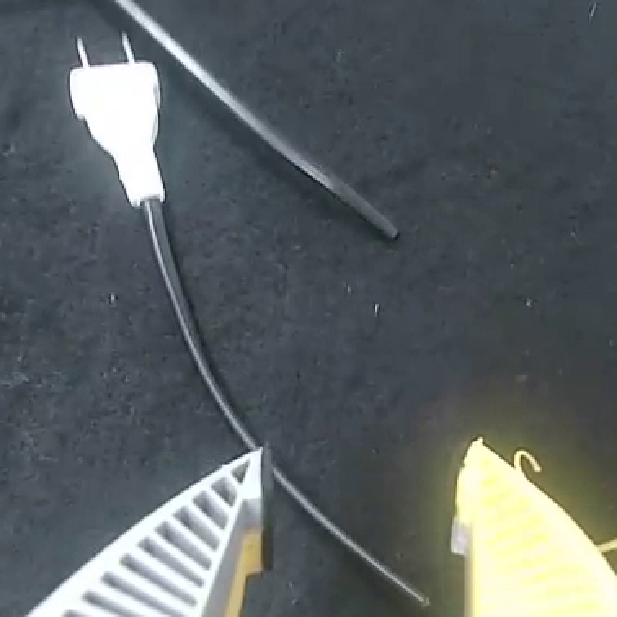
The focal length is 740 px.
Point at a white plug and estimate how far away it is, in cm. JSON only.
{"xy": [116, 93], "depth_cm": 20.3}
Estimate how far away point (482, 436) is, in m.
0.192
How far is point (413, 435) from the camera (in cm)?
18.9
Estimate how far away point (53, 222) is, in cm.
19.5
